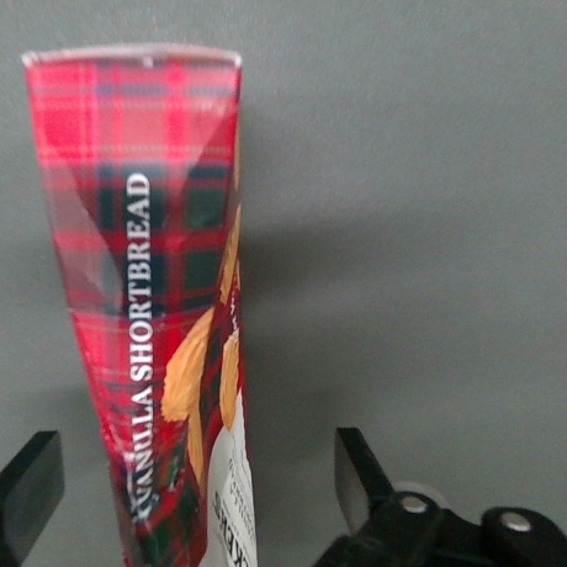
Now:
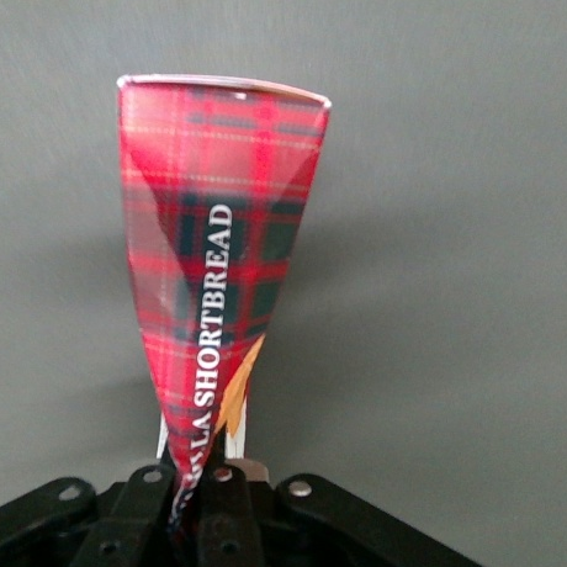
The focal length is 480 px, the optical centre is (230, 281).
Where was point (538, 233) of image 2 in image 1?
[547, 213]
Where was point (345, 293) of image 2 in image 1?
[346, 267]
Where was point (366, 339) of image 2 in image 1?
[365, 317]
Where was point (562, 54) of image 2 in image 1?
out of view
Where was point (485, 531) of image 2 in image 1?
hidden
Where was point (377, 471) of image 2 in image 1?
hidden
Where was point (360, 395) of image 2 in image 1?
[356, 376]
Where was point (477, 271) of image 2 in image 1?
[483, 251]
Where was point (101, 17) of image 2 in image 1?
out of view
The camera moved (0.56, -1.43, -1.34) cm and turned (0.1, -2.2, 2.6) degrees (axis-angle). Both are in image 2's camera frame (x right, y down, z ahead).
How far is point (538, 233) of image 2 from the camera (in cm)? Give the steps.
In image 1: (547, 213)
Lens distortion: small
Without the rotation = (547, 213) rotated by (-0.1, 2.2, -2.6) degrees = (571, 197)
Shift in y = 197 − 233 = -36 px
Pixels from centre = 197 − 281 = -84 px
Depth = (focal length × move down − pixels from centre × move ahead) / shift = (480 × (-1.43) − (-84) × (-1.34)) / (-36) = (-686.4 − 112.56) / (-36) = -798.96 / (-36) = 22.2 cm
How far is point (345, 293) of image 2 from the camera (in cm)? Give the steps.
In image 1: (346, 267)
Lens distortion: small
Without the rotation = (346, 267) rotated by (-0.1, 2.2, -2.6) degrees = (365, 262)
Shift in y = 262 − 293 = -31 px
Pixels from centre = 262 − 281 = -19 px
Depth = (focal length × move down − pixels from centre × move ahead) / shift = (480 × (-1.43) − (-19) × (-1.34)) / (-31) = (-686.4 − 25.46) / (-31) = -711.86 / (-31) = 23.0 cm
